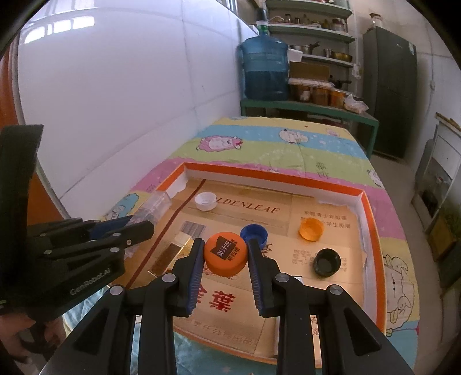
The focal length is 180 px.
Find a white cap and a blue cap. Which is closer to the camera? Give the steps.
White cap: pixel (205, 200), depth ≈ 24.8 cm
Blue cap: pixel (254, 233), depth ≈ 19.7 cm
Depths: 19.7 < 24.8
Closer: blue cap
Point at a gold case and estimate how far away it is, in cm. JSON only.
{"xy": [172, 251], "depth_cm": 17.7}
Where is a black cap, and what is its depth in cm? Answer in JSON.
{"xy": [327, 262], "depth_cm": 15.9}
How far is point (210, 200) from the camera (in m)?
0.25
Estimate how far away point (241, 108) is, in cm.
92.4
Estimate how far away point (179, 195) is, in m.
0.28
